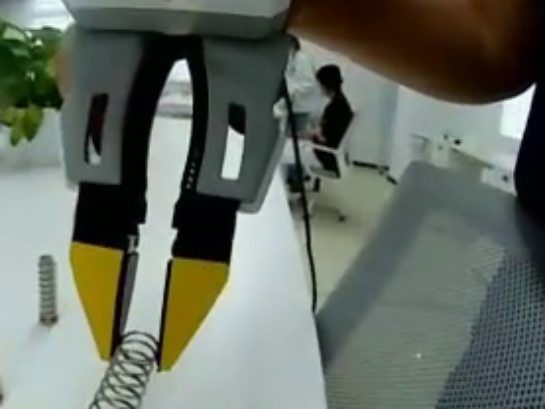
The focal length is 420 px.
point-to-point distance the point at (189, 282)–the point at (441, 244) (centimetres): 23
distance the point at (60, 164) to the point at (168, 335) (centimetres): 81
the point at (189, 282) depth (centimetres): 14
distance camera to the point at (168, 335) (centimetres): 14
